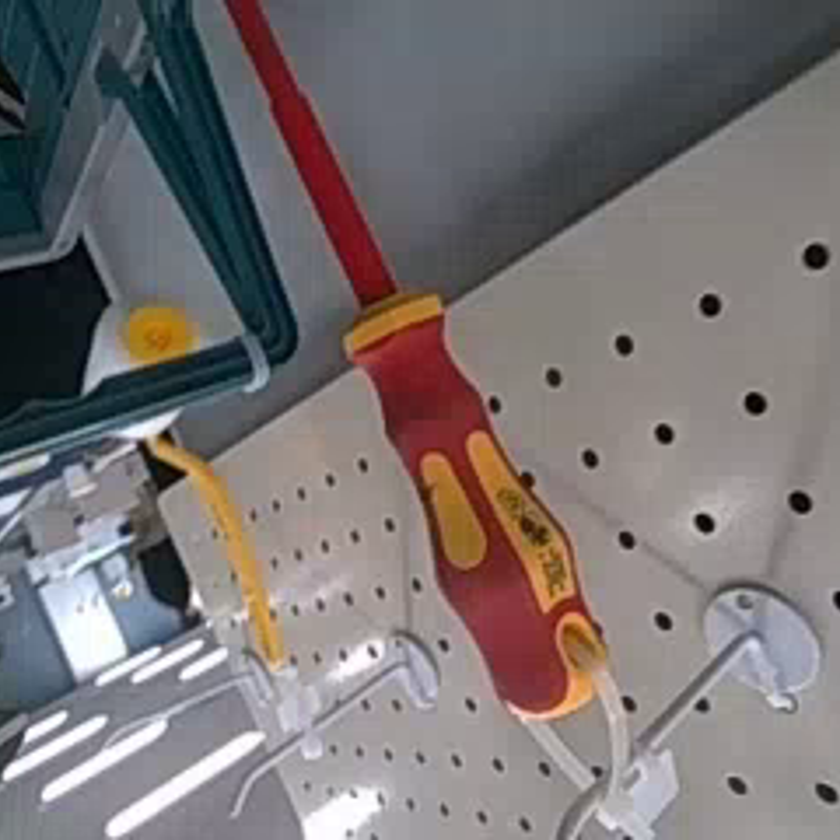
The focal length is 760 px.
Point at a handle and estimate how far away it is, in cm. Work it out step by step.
Position in the image: (502, 544)
Opposite edges: (376, 306), (576, 706)
Size in pixels = sqrt((576 - 376)**2 + (706 - 306)**2) = 447 px
True size ~ 9.6 cm
Depth = focal length * true size / size in pixels = 760 * 9.6 / 447 = 16.3 cm
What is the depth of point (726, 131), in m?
0.19
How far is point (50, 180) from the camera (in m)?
0.32
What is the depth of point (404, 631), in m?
0.35
